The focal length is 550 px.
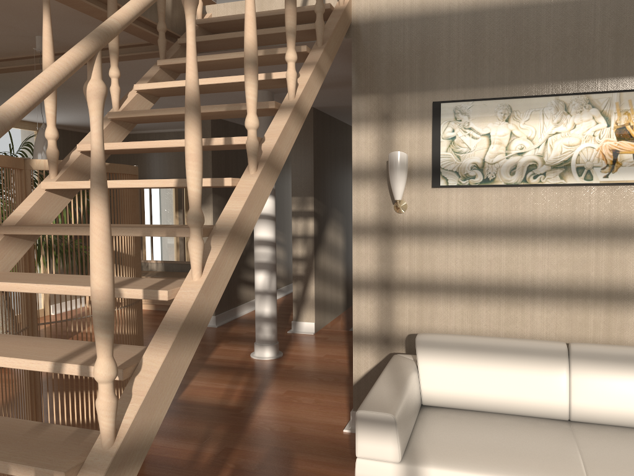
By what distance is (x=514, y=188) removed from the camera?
305 cm

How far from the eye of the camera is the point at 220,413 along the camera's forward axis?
12.2 ft

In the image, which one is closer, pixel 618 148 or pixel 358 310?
pixel 618 148

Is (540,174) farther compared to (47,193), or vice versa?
(540,174)

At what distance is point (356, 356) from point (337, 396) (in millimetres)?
748

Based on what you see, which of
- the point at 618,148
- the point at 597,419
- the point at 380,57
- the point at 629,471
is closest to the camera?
the point at 629,471

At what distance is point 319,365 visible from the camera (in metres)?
4.78

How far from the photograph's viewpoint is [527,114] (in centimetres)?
299

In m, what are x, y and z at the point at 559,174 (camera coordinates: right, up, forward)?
(1.31, 0.34, 2.97)

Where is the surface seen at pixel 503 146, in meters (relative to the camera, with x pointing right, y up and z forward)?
(1.03, 0.51, 3.04)

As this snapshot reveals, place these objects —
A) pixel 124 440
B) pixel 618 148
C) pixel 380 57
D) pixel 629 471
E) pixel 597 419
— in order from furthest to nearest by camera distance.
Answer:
pixel 380 57
pixel 618 148
pixel 597 419
pixel 629 471
pixel 124 440

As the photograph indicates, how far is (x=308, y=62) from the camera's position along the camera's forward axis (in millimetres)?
2678

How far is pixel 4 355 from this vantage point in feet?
5.07

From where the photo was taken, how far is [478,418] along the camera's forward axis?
8.57ft

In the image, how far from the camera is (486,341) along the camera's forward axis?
9.03 feet

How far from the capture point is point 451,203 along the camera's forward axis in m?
3.17

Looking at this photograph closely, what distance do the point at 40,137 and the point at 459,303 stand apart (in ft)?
9.12

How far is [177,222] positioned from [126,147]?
5.33 m

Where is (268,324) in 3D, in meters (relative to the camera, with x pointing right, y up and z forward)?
(-0.44, -0.78, 4.99)

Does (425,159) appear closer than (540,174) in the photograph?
No

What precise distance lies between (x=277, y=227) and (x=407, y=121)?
4.94m

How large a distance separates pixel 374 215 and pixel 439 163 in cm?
48

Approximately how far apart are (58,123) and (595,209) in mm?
6167
